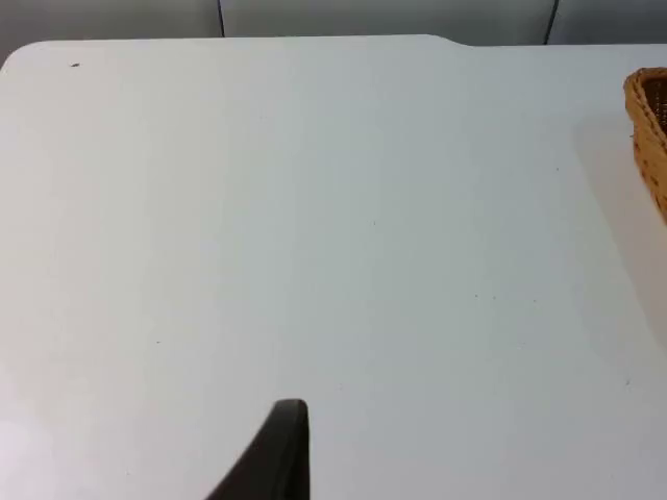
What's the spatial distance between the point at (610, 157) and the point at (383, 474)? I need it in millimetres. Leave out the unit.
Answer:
392
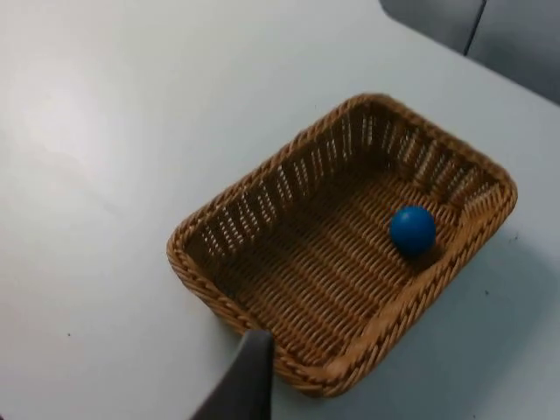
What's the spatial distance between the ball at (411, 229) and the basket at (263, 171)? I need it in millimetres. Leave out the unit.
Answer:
146
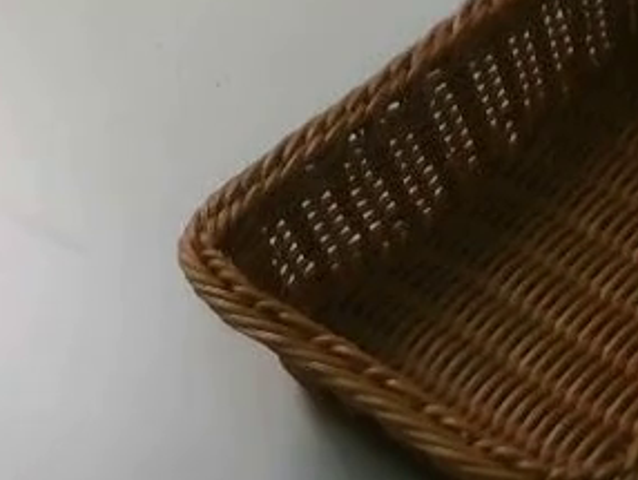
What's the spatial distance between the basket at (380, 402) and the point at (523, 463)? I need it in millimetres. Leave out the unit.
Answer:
49
